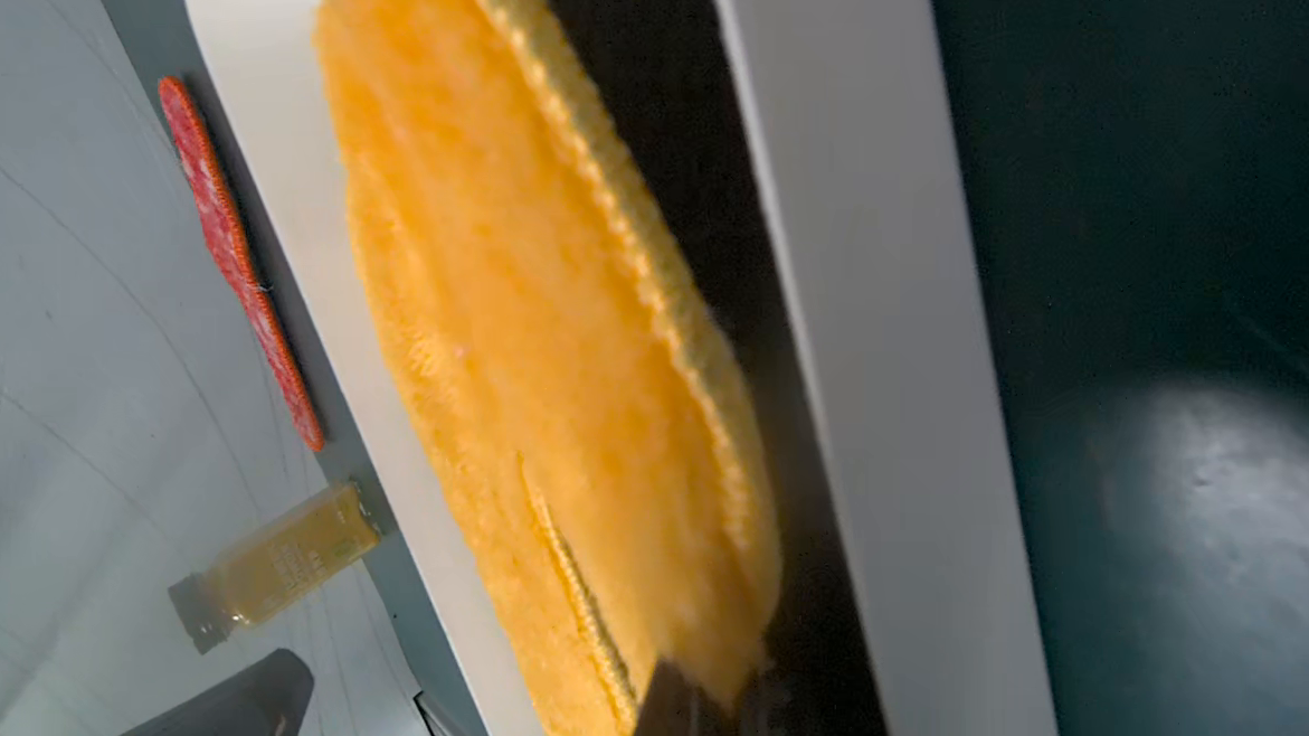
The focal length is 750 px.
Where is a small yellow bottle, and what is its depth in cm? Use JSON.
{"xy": [323, 534], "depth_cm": 47.9}
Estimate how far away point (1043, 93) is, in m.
0.089
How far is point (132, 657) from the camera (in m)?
0.570
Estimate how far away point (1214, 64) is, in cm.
7.6
